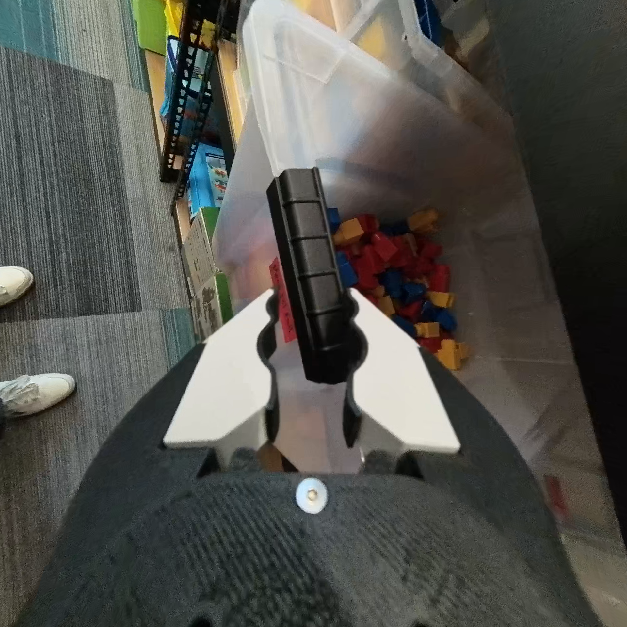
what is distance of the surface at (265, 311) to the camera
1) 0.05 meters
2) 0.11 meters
2
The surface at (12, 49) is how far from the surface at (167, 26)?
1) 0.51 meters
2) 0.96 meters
1
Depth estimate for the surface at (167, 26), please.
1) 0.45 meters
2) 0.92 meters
2
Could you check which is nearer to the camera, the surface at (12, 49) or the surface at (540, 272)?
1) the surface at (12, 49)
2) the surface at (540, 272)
2
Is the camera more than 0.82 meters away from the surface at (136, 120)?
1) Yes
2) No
1
